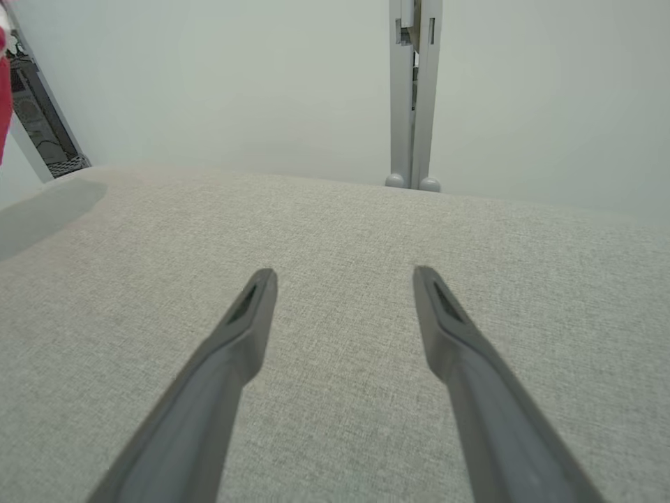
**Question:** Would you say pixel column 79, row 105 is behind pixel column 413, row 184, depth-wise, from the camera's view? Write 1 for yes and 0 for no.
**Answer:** 1

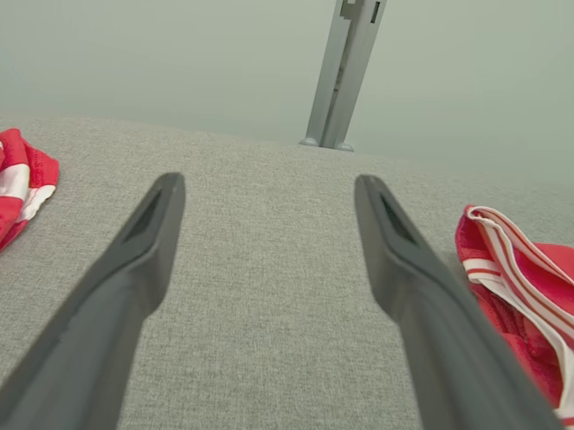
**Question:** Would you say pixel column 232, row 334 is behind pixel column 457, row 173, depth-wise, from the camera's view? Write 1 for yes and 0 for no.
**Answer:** 0

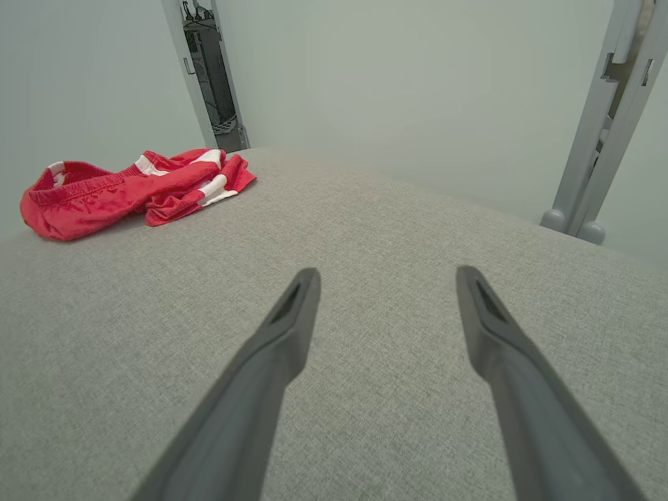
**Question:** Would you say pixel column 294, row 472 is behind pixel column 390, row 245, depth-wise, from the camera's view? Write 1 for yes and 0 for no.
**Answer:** 0

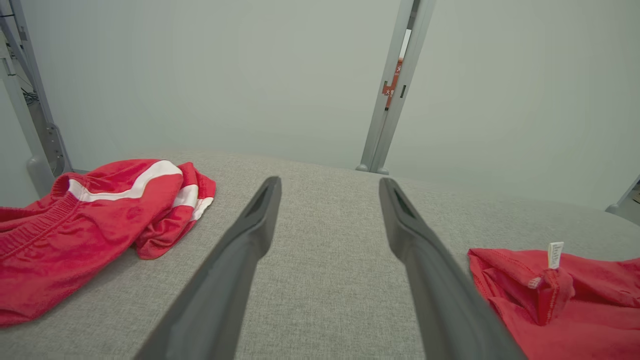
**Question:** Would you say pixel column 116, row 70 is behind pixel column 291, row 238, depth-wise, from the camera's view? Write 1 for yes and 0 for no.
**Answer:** 1

